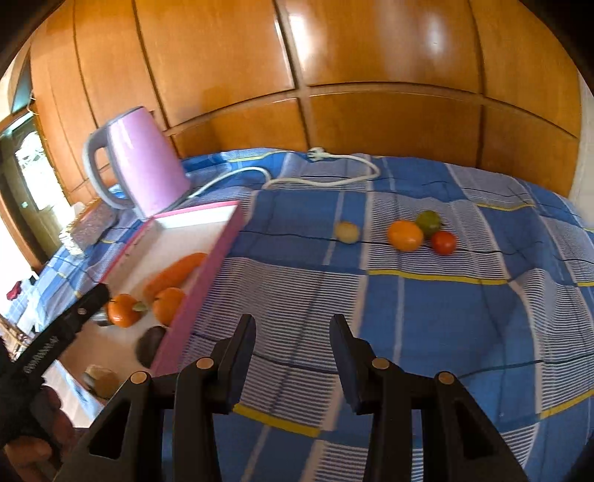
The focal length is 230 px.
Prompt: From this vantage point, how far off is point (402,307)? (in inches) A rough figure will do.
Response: Approximately 7 inches

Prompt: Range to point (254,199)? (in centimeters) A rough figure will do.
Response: Approximately 34 centimeters

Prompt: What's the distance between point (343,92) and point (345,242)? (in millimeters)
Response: Approximately 329 millimeters

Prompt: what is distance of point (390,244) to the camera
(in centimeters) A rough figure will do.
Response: Approximately 24 centimeters

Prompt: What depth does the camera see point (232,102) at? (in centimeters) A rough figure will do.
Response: Approximately 42 centimeters

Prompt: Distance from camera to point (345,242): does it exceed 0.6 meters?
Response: No

